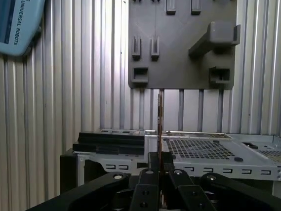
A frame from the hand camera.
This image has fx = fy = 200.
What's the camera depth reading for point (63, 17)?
38.7 cm.
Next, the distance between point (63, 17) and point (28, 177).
33.8 cm.
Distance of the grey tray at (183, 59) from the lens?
37.6 cm.
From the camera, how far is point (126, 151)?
24.4 cm.
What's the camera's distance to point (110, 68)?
38.9 cm.
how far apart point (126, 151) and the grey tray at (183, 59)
22.2 cm.
